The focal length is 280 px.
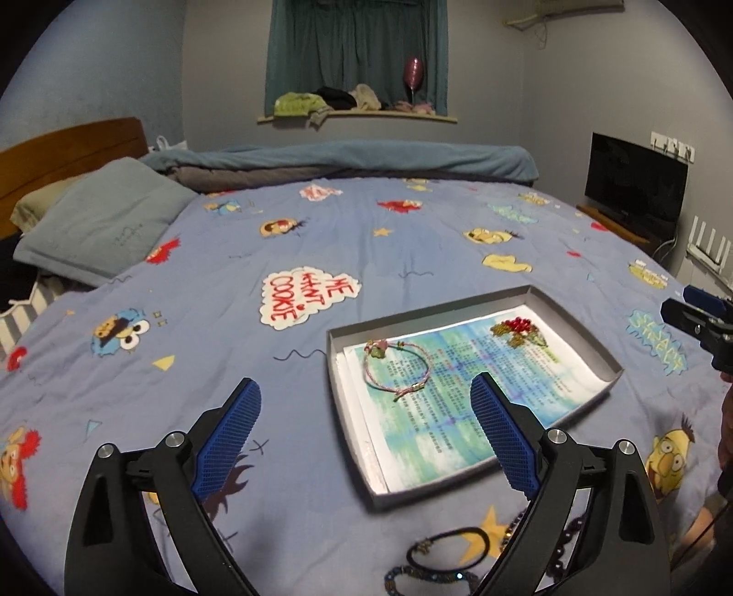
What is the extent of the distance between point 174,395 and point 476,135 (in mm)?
2637

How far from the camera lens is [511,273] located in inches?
17.84

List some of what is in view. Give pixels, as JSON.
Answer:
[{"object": "dark beaded strand", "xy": [422, 576]}, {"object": "pink cord bracelet", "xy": [397, 366]}, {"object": "black band", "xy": [446, 545]}]

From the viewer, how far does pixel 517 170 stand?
3.538ft

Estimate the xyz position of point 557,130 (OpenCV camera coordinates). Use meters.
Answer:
(1.442, -1.301, 1.469)

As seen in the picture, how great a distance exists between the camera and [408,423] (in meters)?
0.238

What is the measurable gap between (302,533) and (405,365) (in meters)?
0.201

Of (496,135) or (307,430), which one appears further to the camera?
(496,135)

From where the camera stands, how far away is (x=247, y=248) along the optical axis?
1.799 feet

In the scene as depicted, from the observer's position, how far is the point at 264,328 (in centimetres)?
34.7

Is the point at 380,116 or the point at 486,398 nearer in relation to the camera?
the point at 486,398

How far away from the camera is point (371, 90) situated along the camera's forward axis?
2027 mm

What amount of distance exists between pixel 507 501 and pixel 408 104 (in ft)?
9.348

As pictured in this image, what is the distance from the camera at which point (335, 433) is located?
0.763 feet

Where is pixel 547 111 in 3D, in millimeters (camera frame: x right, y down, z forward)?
(1444, -1524, 1508)

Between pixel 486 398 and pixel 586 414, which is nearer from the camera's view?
pixel 486 398

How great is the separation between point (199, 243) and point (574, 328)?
2.378 ft

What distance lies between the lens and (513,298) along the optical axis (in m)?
0.358
